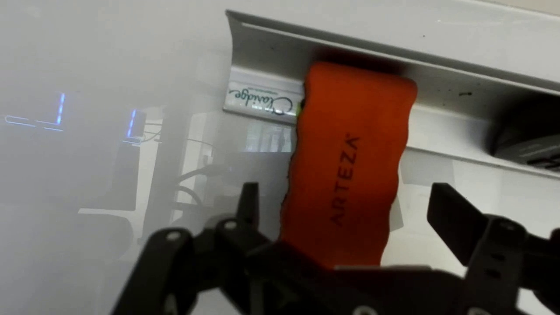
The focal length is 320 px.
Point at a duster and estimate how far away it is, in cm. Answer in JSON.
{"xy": [350, 131], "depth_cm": 14.8}
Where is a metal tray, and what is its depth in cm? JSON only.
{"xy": [271, 54], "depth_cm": 16.2}
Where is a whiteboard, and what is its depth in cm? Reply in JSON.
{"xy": [66, 183], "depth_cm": 19.5}
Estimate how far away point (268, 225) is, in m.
0.199
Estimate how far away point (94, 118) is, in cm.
19.6
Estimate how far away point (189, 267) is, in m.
0.109
